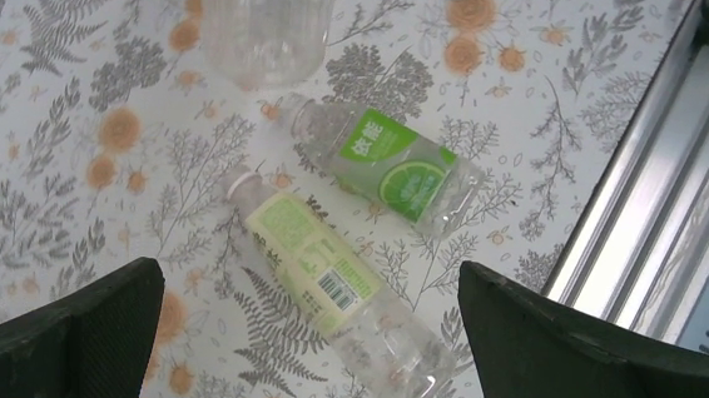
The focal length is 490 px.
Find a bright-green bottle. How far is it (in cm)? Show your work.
Pixel: (388, 167)
Opposite edges: (353, 192), (395, 121)
Size in pixels = √((395 − 353)² + (192 − 121)²) = 82 px
True size ≈ 5.9 cm
Distance from the camera = focal length × true size / size in pixels = 490 × 5.9 / 82 = 35.3 cm
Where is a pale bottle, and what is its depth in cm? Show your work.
Pixel: (315, 255)
Opposite edges: (243, 173), (431, 397)
Size in pixels = √((431 − 243)² + (397 − 173)²) = 292 px
True size ≈ 20.9 cm
Distance from the camera = focal length × true size / size in pixels = 490 × 20.9 / 292 = 35.1 cm
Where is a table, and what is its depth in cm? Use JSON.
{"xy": [31, 155], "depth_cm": 46.4}
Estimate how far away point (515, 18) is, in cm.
40.0
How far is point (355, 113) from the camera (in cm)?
35.7
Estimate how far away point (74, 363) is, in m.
0.097
